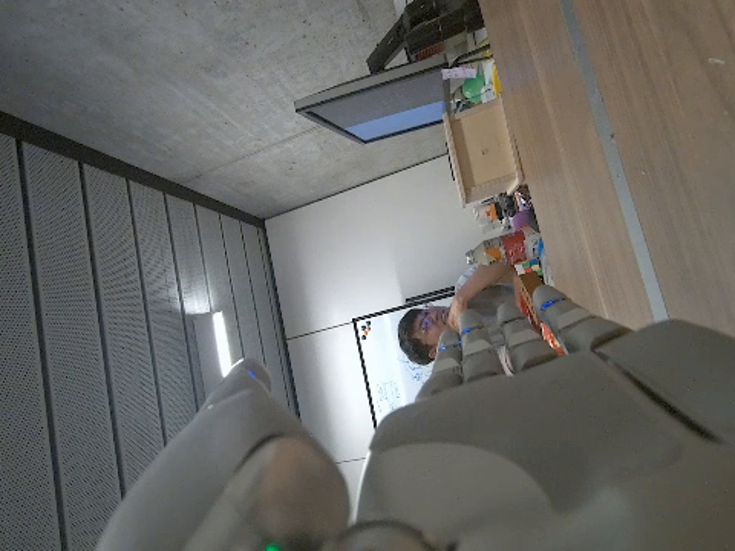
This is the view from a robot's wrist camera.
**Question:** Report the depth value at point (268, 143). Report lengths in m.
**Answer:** Somewhere near 1.79 m.

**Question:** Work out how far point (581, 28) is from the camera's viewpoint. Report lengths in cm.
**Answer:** Point (581, 28) sits about 24 cm away.

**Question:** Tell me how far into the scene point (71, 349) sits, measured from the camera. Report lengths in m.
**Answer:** Somewhere near 1.30 m.

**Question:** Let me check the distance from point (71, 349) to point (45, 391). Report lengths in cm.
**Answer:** Around 15 cm, point to point.

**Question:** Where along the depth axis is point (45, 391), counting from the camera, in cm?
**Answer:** Close to 120 cm.

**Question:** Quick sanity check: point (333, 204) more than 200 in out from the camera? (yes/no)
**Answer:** No

